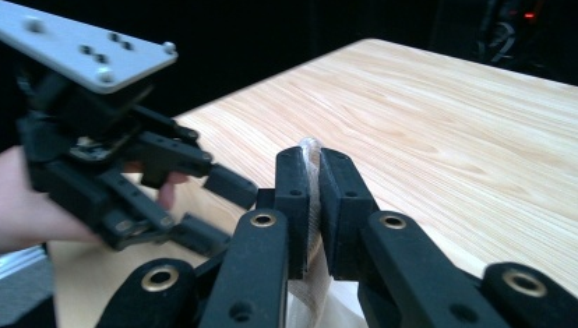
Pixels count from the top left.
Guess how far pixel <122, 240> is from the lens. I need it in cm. I'd say 15.5 cm.
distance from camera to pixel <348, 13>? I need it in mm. Around 1398 mm.
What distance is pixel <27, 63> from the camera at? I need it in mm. Close to 138 mm.
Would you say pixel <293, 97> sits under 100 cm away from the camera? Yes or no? Yes
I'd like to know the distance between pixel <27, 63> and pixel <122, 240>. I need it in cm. About 9.5 cm.
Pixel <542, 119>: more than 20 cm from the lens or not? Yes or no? Yes
